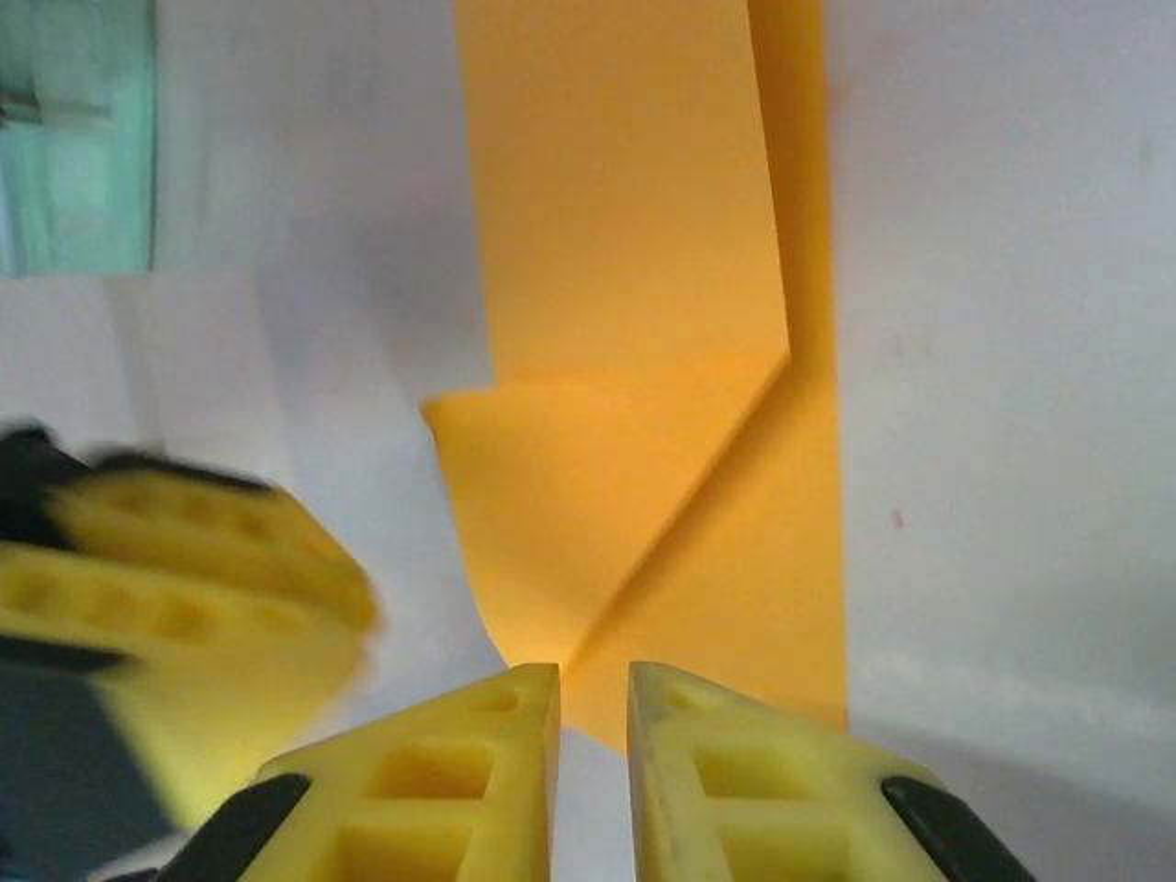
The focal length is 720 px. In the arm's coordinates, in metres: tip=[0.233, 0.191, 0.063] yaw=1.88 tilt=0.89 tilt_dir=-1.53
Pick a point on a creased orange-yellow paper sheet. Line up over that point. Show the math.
Creased orange-yellow paper sheet: pixel (644, 467)
Where the gripper would land: (824, 585)
Gap right in the image: about -0.045 m
Gap up in the image: about 0.011 m
Image right, in the arm's axes = (cos(yaw), sin(yaw)) = (cos(1.88), sin(1.88)) = (-0.304, 0.953)
Image up, in the arm's axes = (-sin(yaw), cos(yaw)) = (-0.953, -0.304)
Move = gap right * image right + gap up * image up = -0.045 * (-0.304, 0.953) + 0.011 * (-0.953, -0.304) = (0.003, -0.046) m
New position = tip + move = (0.233, 0.191) + (0.003, -0.046) = (0.236, 0.145) m
Length of the move = sqrt(0.003^2 + (-0.046)^2) = 0.046 m
Lined up already (within 0.02 m)? 0.046 >= 0.02, so no
